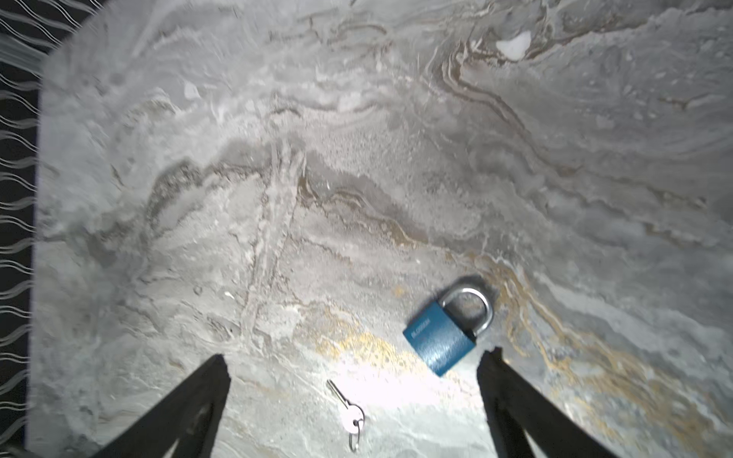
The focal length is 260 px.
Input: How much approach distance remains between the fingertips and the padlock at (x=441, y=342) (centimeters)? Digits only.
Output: 6.1
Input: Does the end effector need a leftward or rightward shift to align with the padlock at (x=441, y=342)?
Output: right
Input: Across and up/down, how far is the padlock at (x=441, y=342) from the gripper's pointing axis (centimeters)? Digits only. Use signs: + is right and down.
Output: [6.2, 6.2]
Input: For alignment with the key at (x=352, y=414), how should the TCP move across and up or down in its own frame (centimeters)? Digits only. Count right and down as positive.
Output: [0.1, 14.4]
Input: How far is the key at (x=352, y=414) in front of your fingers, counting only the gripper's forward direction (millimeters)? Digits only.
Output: 62
